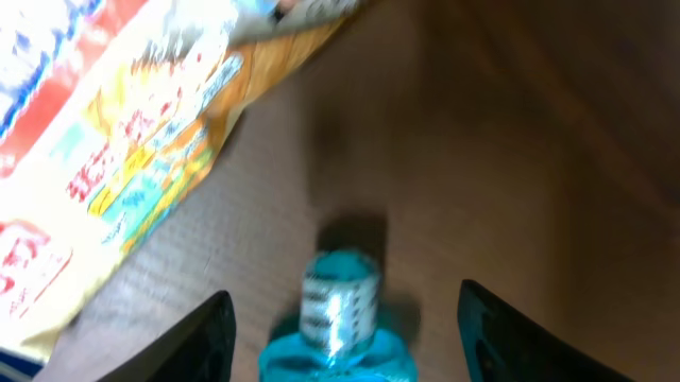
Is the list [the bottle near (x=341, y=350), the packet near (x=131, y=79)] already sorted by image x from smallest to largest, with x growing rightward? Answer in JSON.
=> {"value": "no"}
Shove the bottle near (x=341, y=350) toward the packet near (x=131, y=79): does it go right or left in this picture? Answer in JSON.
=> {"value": "left"}
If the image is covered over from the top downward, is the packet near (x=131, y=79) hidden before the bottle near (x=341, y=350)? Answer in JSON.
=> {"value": "yes"}
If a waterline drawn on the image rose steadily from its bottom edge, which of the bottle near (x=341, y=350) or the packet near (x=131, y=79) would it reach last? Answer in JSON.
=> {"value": "the packet"}
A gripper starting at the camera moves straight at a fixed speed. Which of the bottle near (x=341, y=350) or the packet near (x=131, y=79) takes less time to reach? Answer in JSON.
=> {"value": "the packet"}
